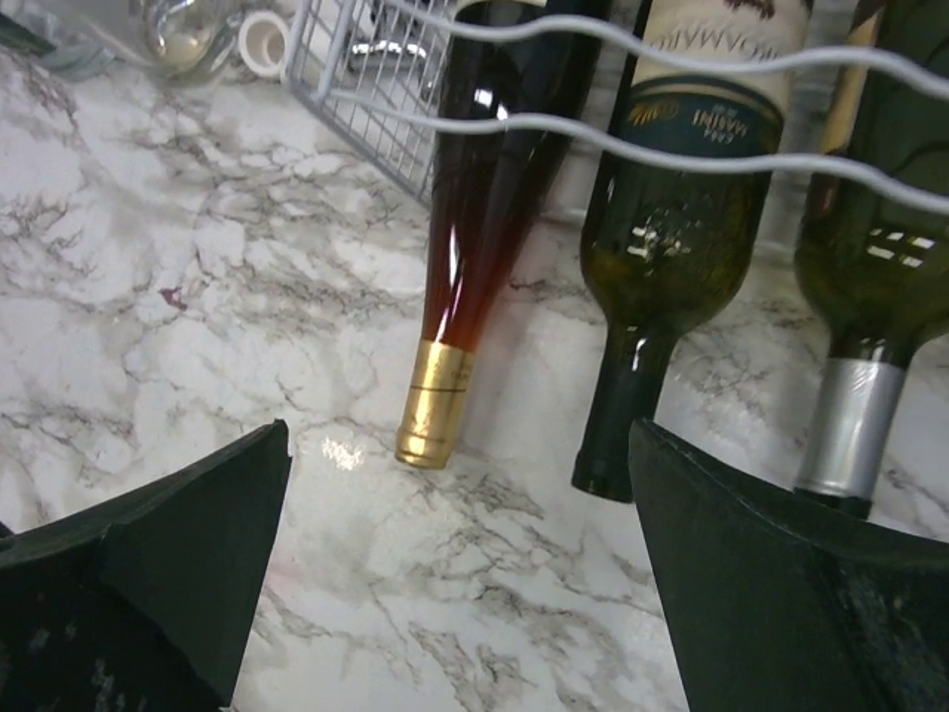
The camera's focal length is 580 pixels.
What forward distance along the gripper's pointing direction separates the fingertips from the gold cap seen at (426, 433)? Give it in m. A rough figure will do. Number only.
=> 0.08
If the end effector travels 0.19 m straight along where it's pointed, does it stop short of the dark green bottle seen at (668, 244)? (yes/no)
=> No.
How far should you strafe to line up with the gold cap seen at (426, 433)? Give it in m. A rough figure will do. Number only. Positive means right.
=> -0.02
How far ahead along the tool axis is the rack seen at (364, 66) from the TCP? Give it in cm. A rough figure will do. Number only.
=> 28
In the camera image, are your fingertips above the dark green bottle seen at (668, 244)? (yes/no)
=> No.
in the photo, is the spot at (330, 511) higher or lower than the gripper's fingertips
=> Lower.
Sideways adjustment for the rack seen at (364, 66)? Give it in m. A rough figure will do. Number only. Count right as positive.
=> -0.06
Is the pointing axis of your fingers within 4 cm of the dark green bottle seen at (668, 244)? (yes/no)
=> No.
